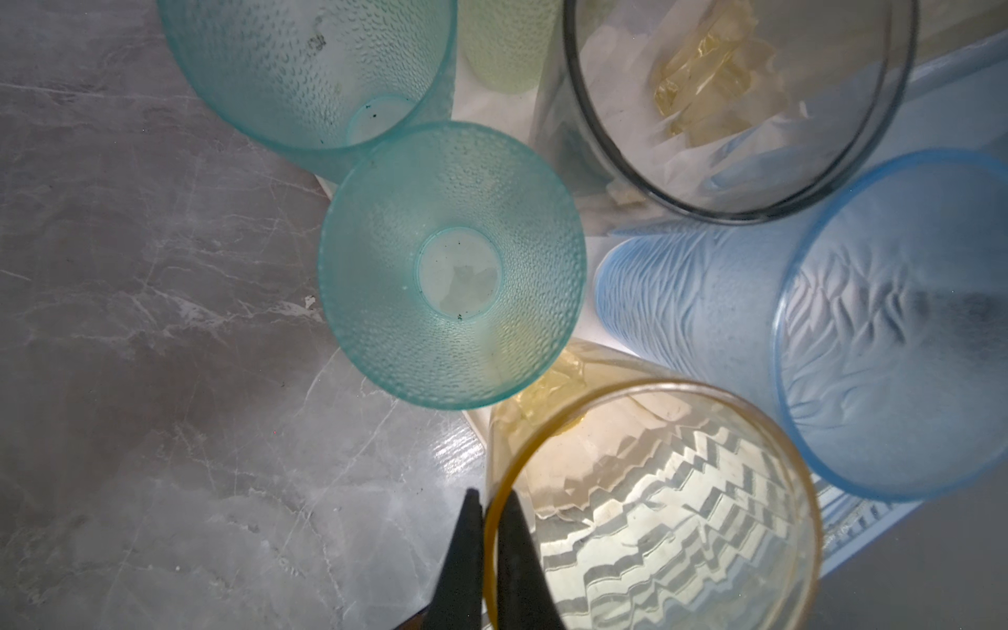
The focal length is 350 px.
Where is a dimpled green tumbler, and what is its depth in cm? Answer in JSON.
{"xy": [457, 281], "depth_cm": 21.8}
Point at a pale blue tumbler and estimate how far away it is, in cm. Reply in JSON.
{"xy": [841, 313], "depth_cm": 14.2}
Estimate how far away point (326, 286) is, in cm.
10.2
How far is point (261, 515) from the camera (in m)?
0.23
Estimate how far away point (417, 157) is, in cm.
10.1
